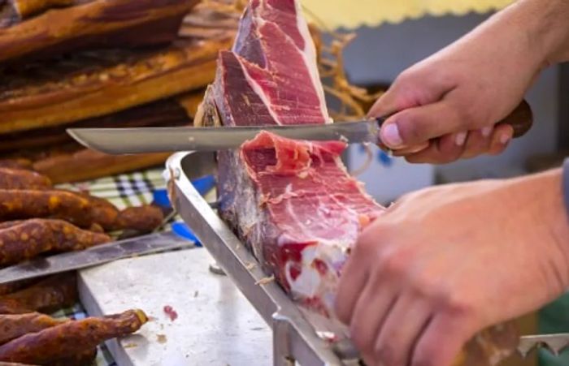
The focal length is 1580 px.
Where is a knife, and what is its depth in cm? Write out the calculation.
Location: (245, 133)
Endpoints: (76, 139), (532, 120)
Span in the image = √((532 - 76)² + (139 - 120)²) = 456 px
True span ≈ 33.8 cm
Depth = focal length × true span / span in the image = 1580 × 33.8 / 456 = 117.1 cm
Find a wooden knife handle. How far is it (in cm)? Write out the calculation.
Location: (520, 119)
Endpoints: (514, 137), (527, 102)
Span in the image = √((527 - 514)² + (137 - 102)²) = 37 px
True span ≈ 3.2 cm
Depth = focal length × true span / span in the image = 1580 × 3.2 / 37 = 136.6 cm
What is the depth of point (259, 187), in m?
1.175
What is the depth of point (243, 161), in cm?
119.3
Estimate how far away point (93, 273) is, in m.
1.372
